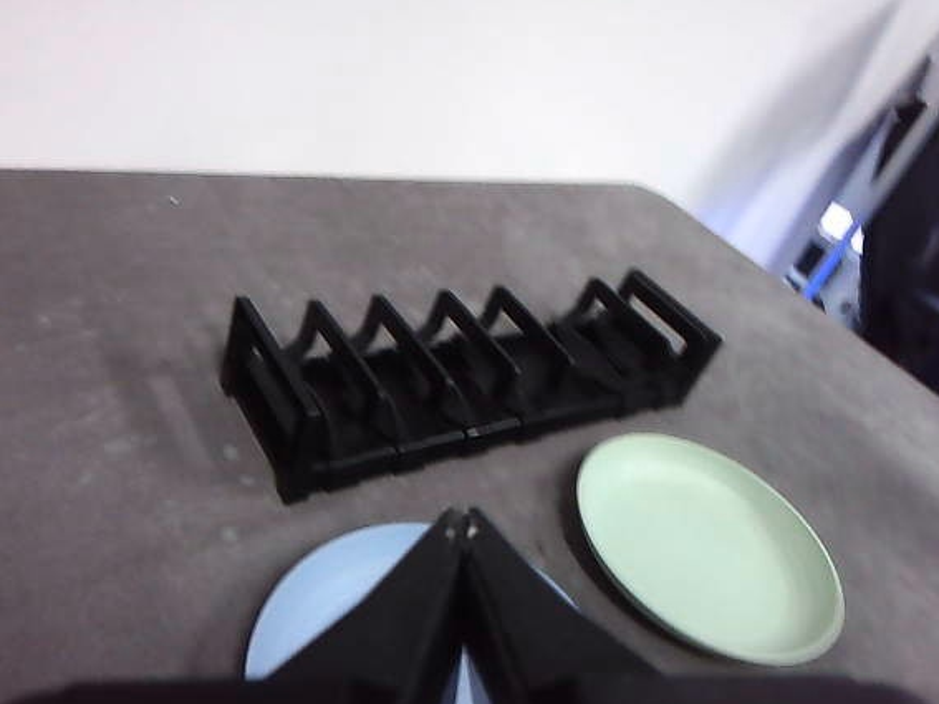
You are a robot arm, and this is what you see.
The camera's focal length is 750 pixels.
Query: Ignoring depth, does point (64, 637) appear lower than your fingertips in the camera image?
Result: yes
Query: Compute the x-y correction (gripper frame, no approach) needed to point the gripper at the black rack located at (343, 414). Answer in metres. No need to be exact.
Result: 0.08 metres left, 0.13 metres down
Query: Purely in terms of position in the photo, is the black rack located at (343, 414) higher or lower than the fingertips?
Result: higher
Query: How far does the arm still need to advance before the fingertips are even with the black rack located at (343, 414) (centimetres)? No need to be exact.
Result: approx. 35 centimetres
